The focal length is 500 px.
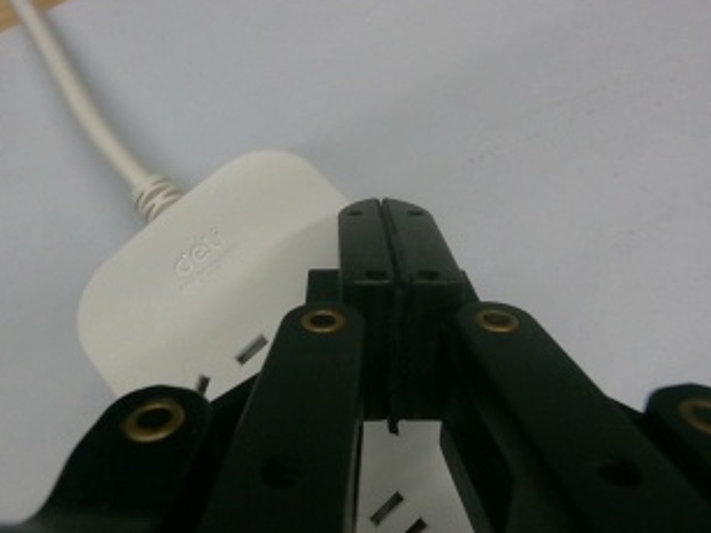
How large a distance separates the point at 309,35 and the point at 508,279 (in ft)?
0.348

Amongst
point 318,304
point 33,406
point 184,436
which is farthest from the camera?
point 33,406

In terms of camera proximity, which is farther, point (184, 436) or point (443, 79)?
point (443, 79)

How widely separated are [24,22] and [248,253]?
13.6 cm

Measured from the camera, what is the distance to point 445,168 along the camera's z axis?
155 mm

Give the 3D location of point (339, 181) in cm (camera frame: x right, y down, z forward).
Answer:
(-0.5, -2.6, 15.5)

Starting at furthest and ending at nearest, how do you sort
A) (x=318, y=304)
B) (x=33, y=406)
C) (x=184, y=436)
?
(x=33, y=406) → (x=318, y=304) → (x=184, y=436)

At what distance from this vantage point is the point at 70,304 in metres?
0.145

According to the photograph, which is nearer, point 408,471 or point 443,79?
point 408,471

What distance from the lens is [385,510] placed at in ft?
0.324

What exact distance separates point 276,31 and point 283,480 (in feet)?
0.531

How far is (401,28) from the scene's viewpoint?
6.77 inches

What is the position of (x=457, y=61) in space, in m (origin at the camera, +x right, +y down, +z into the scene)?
(0.034, -0.068, 0.167)

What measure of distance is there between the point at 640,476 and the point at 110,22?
0.673 feet

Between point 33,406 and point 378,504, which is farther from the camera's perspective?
point 33,406

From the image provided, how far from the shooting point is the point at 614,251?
145 millimetres

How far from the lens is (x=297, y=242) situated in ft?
0.388

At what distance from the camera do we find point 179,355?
0.365 feet

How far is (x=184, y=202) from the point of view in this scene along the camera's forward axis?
123 millimetres

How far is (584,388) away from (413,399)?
32 mm

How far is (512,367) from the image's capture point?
0.068 metres

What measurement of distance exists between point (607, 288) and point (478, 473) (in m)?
0.091

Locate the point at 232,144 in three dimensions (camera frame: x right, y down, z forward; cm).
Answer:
(-4.0, -3.9, 16.1)
